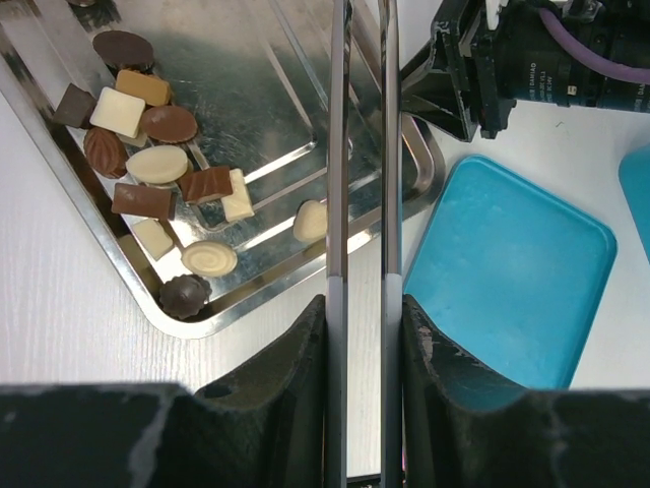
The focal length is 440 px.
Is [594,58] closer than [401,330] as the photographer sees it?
No

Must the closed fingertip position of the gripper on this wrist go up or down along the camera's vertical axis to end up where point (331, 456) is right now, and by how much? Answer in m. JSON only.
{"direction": "down", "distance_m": 0.033}

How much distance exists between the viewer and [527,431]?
0.032 meters

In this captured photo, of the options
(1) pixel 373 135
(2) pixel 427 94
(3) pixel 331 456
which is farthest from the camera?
(1) pixel 373 135

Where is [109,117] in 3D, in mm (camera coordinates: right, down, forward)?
(-142, -84, 306)

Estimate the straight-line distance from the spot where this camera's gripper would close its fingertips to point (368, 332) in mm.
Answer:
216

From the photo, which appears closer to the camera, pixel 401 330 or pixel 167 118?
pixel 401 330

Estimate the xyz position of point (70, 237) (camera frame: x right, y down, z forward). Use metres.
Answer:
(-0.175, -0.005, 0.322)

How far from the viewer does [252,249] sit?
342mm

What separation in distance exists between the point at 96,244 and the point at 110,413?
12.74 inches

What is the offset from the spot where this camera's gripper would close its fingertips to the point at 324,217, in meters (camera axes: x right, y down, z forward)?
(-0.013, -0.040, 0.187)

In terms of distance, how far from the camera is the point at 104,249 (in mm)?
319

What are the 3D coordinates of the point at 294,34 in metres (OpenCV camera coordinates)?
(-0.023, -0.163, 0.345)

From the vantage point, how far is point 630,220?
1.315ft

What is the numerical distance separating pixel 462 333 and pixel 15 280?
0.335 metres

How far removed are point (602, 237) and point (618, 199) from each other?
0.137 ft

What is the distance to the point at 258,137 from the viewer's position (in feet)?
1.121

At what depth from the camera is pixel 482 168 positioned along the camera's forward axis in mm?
371

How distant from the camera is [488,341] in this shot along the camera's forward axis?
0.373 meters

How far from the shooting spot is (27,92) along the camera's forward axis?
31.3 cm

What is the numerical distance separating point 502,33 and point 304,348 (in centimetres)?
21.8

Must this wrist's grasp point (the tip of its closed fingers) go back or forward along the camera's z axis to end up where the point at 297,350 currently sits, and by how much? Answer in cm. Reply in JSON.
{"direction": "back", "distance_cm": 5.5}

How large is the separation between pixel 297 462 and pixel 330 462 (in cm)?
4.8

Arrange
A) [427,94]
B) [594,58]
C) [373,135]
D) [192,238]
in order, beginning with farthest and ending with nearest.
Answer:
[373,135] > [192,238] > [427,94] > [594,58]

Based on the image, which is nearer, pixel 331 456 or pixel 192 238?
pixel 331 456

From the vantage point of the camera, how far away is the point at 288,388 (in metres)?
0.073

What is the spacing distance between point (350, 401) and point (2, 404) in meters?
0.342
